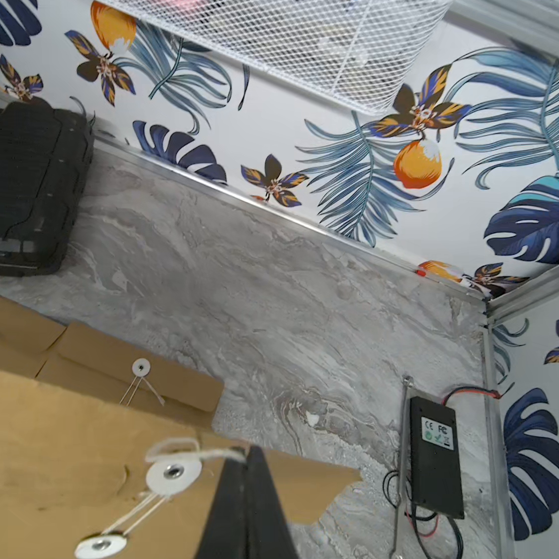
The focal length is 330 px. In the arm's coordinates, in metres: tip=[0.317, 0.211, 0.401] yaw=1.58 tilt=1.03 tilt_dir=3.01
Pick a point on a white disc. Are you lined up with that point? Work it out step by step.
White disc: at (98, 547)
Where the gripper would land, going straight down: (178, 489)
Offset right in the image ≈ -0.051 m
Offset up in the image ≈ -0.029 m
Image right, in the arm's axes = (cos(yaw), sin(yaw)) = (cos(1.58), sin(1.58)) = (-0.009, 1.000)
Image up, in the arm's axes = (-sin(yaw), cos(yaw)) = (-1.000, -0.009)
Move = offset right × image right + offset up × image up = -0.051 × (-0.009, 1.000) + (-0.029) × (-1.000, -0.009) = (0.029, -0.051) m
Goal = tip + move = (0.317, 0.211) + (0.029, -0.051) = (0.346, 0.160) m
Distance to move = √(0.029² + (-0.051)²) = 0.059 m
Lined up (within 0.02 m)? 0.059 ≥ 0.02, so no
